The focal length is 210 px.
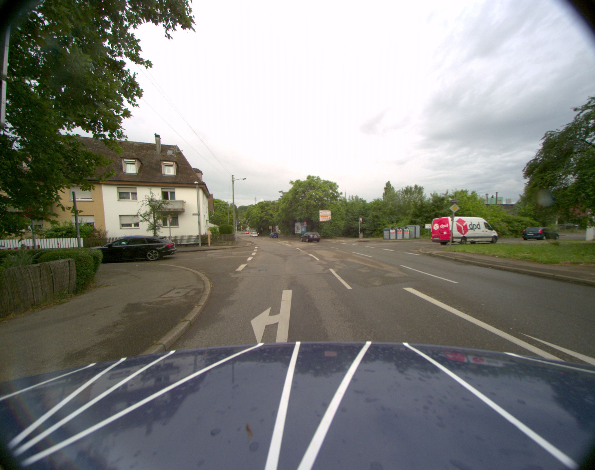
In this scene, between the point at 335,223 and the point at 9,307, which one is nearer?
the point at 9,307

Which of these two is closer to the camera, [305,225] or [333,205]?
[333,205]

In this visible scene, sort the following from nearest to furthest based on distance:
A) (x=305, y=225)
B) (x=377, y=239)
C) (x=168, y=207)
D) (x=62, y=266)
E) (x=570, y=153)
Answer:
(x=62, y=266), (x=570, y=153), (x=168, y=207), (x=377, y=239), (x=305, y=225)

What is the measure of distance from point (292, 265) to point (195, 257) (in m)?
7.49

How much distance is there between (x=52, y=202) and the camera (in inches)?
209

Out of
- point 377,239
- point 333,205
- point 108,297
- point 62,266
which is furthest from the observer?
point 333,205

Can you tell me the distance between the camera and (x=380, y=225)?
36771 mm

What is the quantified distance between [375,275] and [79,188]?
10.2 meters

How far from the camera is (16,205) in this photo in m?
5.97

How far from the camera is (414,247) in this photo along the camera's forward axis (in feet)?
62.6

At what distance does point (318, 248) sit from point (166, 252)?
1203 cm

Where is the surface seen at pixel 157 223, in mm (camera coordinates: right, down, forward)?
(-13574, -1298, 20040)

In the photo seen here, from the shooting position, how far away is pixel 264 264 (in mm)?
10909

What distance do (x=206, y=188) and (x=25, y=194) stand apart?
68.5 ft

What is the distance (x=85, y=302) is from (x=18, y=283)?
1.36m

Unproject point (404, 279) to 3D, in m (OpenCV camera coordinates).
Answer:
(3.65, 1.46, 7.22)

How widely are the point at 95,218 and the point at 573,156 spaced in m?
36.0

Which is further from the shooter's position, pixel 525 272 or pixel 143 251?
pixel 143 251

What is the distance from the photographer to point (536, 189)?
1122 centimetres

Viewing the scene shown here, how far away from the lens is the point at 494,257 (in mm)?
10247

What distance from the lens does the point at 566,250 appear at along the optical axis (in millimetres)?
10065

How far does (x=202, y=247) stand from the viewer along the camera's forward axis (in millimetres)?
19879

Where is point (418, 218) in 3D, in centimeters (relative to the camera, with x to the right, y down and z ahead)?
(1954, -306, 3411)
